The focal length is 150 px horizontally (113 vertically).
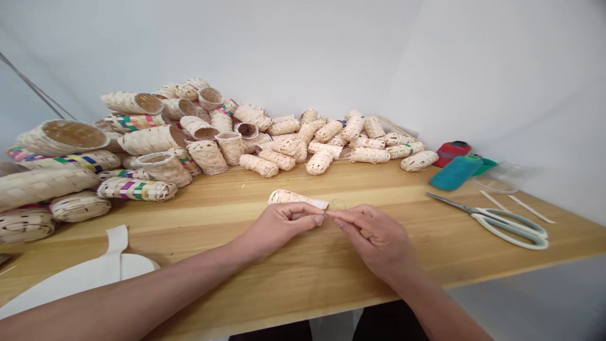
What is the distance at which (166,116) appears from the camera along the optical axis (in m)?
0.416

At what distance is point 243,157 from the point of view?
41.4 cm

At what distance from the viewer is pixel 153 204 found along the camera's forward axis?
31.6 cm

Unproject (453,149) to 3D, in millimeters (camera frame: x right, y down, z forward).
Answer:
(421, -80, 414)

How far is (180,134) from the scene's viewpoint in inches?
16.41

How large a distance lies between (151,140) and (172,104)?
0.144m

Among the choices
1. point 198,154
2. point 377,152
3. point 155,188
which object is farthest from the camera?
point 377,152

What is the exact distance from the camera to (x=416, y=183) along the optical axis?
38.8 cm

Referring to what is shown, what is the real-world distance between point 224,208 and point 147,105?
41.9cm

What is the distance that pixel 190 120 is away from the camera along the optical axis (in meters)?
0.386

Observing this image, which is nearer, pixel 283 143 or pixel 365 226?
pixel 365 226

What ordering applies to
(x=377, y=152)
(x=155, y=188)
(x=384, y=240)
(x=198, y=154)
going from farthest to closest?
(x=377, y=152)
(x=198, y=154)
(x=155, y=188)
(x=384, y=240)

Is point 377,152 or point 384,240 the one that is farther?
point 377,152

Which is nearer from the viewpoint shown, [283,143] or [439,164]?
[283,143]

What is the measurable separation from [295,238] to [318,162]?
23.7cm

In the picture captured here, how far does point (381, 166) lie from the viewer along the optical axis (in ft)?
1.513

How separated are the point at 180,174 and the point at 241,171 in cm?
13.8

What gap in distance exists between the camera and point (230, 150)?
41.4cm

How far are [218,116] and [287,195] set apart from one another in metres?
0.409

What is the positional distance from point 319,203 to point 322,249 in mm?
90

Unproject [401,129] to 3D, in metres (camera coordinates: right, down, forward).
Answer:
(0.418, -0.229, 0.625)

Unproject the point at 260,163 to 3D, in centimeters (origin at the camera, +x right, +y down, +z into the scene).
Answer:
(-10.6, -2.6, 38.6)

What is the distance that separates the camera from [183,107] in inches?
17.72
